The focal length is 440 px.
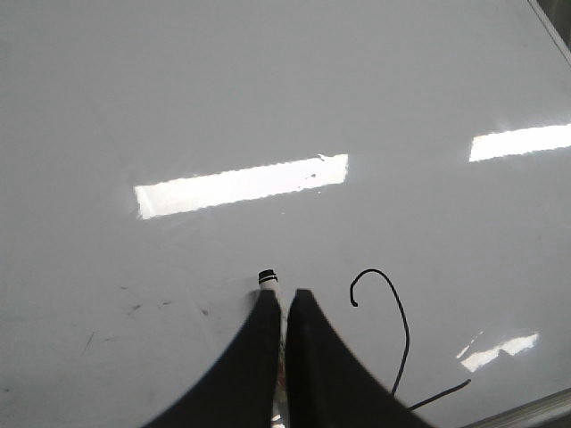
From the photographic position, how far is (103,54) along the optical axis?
41.8cm

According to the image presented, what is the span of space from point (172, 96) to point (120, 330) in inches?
8.53

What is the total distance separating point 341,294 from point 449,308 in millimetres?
105

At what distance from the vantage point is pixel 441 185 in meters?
0.46

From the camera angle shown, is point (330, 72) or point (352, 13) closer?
point (330, 72)

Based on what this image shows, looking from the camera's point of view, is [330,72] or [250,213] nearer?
[250,213]

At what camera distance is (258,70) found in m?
0.46

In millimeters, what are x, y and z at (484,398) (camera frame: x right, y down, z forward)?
(167, 169, 372)

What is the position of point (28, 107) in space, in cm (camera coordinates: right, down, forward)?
(-21.7, -7.5, 37.4)

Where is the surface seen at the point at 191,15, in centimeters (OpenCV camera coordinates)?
(-10.0, -19.2, 47.0)

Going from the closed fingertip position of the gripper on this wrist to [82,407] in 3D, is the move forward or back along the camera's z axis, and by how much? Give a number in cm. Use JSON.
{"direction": "forward", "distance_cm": 17.6}

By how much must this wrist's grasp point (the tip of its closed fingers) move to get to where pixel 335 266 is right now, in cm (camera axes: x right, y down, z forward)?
(4.4, 2.9, 27.2)

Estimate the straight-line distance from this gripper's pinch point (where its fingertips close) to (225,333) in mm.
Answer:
237

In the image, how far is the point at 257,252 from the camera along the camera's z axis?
0.37 m

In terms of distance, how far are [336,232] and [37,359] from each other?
0.25m

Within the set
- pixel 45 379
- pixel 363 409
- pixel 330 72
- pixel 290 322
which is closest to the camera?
pixel 363 409

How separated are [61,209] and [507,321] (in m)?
0.40

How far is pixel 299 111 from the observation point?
0.46 m

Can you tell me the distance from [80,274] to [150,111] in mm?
158

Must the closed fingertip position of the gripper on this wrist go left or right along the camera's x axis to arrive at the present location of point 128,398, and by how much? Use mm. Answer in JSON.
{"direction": "left", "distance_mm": 107}

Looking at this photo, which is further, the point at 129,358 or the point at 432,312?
the point at 432,312

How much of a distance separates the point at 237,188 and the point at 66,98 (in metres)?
0.17

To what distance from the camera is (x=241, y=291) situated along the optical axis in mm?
355

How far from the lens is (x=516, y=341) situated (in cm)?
40.5

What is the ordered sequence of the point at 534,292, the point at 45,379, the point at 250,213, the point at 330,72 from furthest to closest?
the point at 330,72 → the point at 534,292 → the point at 250,213 → the point at 45,379

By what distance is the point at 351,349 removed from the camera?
36.0cm

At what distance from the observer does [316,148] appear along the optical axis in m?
0.44
